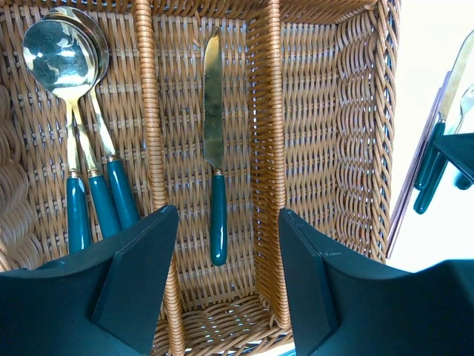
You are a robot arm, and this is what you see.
**Question:** Which way is the gold knife at (213, 111) from the fingertips, left or right, and how far?
**Answer:** Left: 14 millimetres

**Question:** Would the gold knife at (213, 111) remain out ahead of the end effector after it moves 200 millimetres forward?
**Answer:** No

